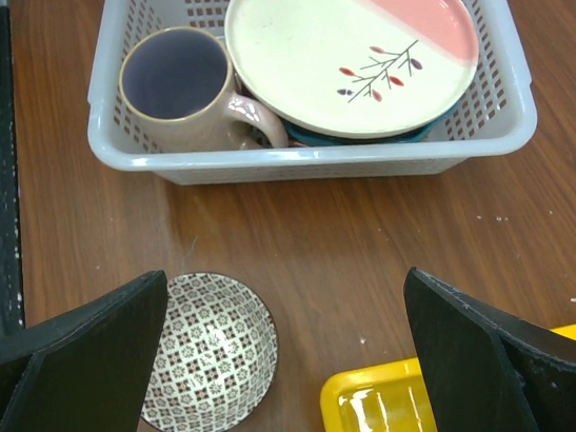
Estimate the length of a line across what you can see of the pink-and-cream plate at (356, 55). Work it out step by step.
Real size ≈ 19.9 cm
Edge pixels: (231, 54), (477, 54)
Size in the image = 477 - 231 = 246 px
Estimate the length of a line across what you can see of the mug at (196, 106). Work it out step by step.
Real size ≈ 8.0 cm
Edge pixels: (153, 139), (234, 78)
Size in the image = √((234 - 153)² + (139 - 78)²) = 101 px
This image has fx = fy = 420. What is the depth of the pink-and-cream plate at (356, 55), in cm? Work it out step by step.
Distance from the camera = focal length × real size / size in the image = 420 × 19.9 / 246 = 34.0 cm
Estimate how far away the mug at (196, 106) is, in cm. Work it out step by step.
Distance from the camera = focal length × real size / size in the image = 420 × 8.0 / 101 = 33.3 cm
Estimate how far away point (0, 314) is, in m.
0.367
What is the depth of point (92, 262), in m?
0.387
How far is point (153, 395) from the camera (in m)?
0.305
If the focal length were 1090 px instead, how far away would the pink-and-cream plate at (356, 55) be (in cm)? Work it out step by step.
Distance from the camera = focal length × real size / size in the image = 1090 × 19.9 / 246 = 88.2 cm
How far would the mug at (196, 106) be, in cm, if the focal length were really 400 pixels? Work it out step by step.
Distance from the camera = focal length × real size / size in the image = 400 × 8.0 / 101 = 31.7 cm
